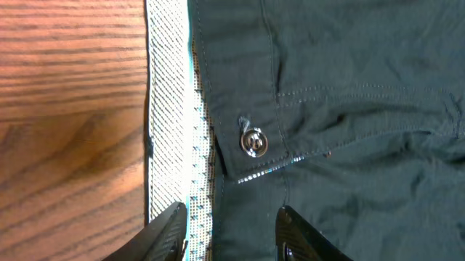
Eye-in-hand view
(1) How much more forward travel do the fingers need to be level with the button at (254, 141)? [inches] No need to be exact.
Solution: 2 in
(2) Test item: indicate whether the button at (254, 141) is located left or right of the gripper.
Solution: right
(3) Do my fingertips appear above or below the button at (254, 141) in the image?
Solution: below
